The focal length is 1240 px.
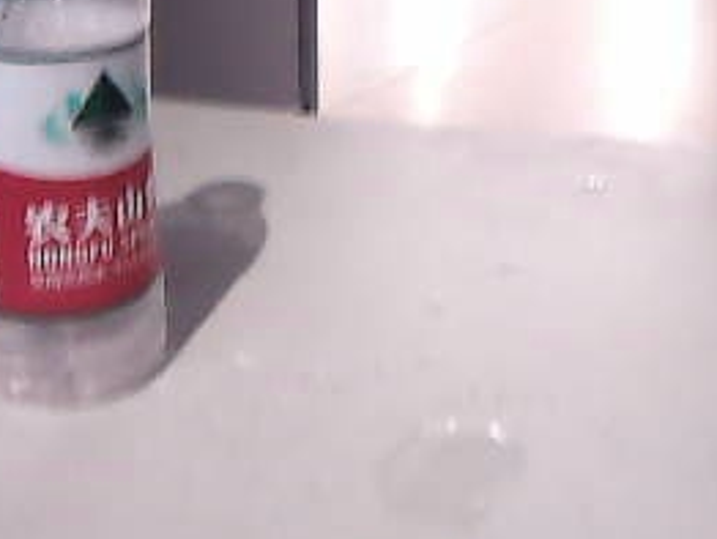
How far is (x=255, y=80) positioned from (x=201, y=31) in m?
0.225

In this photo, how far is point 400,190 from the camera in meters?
0.613

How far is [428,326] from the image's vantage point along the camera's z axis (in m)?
0.493

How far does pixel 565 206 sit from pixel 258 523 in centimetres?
26.0

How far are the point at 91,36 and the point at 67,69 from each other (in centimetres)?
1.3

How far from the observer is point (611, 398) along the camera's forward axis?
1.464ft

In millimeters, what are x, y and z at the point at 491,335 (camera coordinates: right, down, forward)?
(51, 26, 488)

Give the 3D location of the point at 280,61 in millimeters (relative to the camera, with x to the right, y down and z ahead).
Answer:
(-158, -418, 2522)

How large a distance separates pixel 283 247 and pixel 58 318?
146mm

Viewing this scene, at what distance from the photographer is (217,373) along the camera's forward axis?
466 mm

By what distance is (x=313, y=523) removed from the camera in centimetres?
39.0

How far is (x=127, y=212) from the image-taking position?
1.398 feet

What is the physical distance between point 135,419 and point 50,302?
0.049m

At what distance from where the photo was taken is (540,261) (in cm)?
54.3

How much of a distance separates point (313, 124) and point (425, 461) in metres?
0.311

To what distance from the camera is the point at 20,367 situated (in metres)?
0.448

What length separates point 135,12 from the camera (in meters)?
0.399

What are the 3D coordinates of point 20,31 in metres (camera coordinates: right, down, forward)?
(-0.100, -0.072, 0.386)
